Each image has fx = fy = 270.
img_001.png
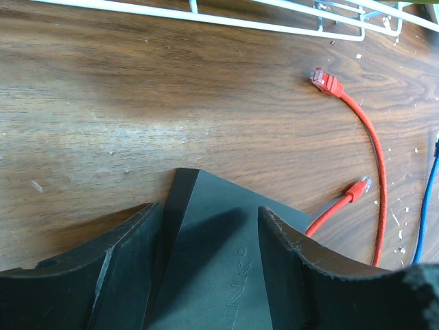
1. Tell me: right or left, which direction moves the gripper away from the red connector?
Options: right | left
left
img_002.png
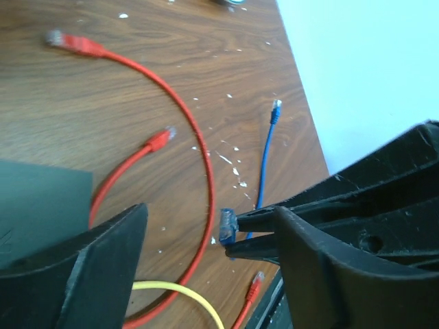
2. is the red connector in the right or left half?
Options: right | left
left
